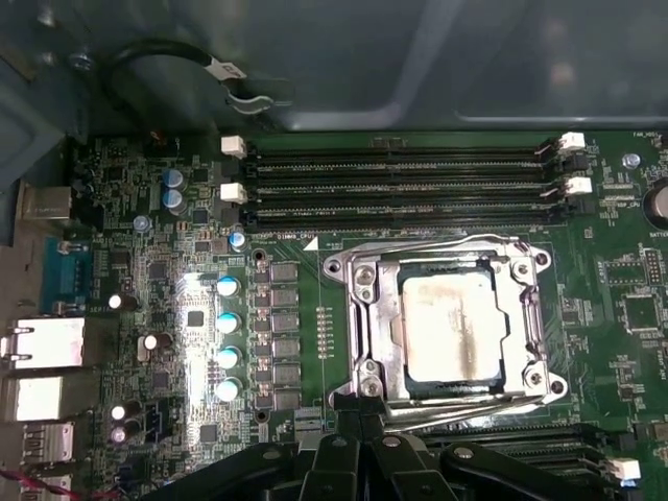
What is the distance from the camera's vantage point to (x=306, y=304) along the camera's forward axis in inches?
7.04

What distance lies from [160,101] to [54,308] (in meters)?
0.093

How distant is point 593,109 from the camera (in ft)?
0.611

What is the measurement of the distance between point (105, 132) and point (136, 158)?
0.058 ft

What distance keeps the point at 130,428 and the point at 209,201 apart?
9.7 cm

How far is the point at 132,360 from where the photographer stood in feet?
0.559

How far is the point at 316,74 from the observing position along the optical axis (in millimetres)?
157

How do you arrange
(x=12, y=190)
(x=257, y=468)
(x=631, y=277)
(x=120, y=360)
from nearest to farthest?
(x=257, y=468) < (x=12, y=190) < (x=120, y=360) < (x=631, y=277)

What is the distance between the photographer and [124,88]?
15.0 centimetres

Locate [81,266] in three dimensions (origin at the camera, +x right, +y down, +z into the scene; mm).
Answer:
(-106, 5, 171)

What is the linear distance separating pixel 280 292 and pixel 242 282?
0.062 feet

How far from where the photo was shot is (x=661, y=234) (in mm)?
195

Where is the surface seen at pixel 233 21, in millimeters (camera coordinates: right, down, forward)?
(-32, -73, 128)

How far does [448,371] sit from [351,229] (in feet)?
0.240

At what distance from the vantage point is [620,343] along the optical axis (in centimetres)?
18.5

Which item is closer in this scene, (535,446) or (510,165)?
(535,446)

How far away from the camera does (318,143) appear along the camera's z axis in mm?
192

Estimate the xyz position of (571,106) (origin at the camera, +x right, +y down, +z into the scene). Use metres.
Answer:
(0.107, -0.067, 0.183)

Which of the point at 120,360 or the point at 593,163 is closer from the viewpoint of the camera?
the point at 120,360

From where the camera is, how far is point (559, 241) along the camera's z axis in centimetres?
19.1

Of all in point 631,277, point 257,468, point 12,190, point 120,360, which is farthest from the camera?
point 631,277

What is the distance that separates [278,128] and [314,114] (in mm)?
19

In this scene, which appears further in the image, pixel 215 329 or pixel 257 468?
pixel 215 329
